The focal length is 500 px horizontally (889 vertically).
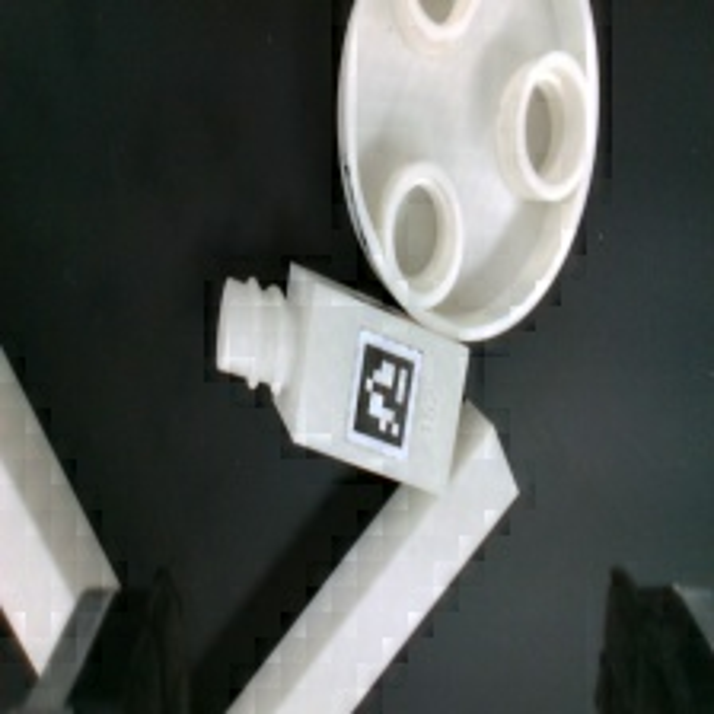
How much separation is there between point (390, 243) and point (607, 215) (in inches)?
4.51

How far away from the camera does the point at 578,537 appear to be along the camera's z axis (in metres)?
0.25

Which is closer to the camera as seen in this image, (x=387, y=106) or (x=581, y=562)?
(x=387, y=106)

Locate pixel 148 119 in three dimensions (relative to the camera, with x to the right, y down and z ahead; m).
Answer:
(-0.086, -0.053, 0.204)

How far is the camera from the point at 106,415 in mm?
212

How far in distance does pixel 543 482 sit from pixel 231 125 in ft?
0.57

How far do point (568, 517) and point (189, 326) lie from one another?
187mm

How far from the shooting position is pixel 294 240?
0.22 metres

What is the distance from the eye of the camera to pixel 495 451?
20.8 centimetres

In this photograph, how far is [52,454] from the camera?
20.8 cm

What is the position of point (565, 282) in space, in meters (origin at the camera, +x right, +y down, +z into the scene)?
(0.096, -0.018, 0.239)

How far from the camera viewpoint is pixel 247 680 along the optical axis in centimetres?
23.2

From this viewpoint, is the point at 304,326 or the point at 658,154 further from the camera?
the point at 658,154

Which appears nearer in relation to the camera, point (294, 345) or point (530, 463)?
point (294, 345)

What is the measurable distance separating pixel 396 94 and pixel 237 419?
10.4 centimetres

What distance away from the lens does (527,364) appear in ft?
0.79

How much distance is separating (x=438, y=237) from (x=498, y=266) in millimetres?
27

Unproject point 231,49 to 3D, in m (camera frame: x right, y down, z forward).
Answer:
(-0.054, -0.070, 0.207)

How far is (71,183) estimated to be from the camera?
0.663 ft

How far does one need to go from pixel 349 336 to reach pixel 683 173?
0.17 m

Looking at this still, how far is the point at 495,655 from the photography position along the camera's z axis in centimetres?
25.1
